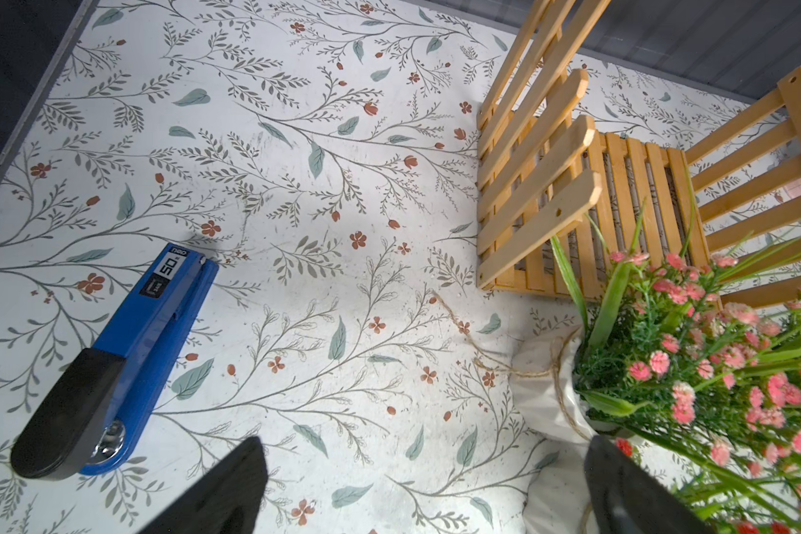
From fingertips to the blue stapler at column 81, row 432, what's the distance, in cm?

21.7 cm

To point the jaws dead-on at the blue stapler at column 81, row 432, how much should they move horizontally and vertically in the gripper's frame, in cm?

19.4 cm left, then 7.4 cm down

